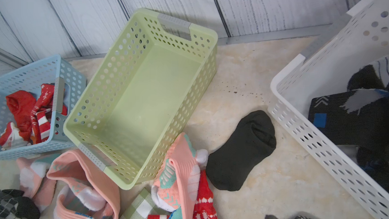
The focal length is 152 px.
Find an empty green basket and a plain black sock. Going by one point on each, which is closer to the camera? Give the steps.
Empty green basket: at (140, 93), depth ≈ 37.2 cm
Plain black sock: at (241, 152), depth ≈ 27.7 cm
Depths: 27.7 < 37.2
Answer: plain black sock
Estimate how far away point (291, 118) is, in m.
0.225
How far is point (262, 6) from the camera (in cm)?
29.4
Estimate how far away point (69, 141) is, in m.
0.353
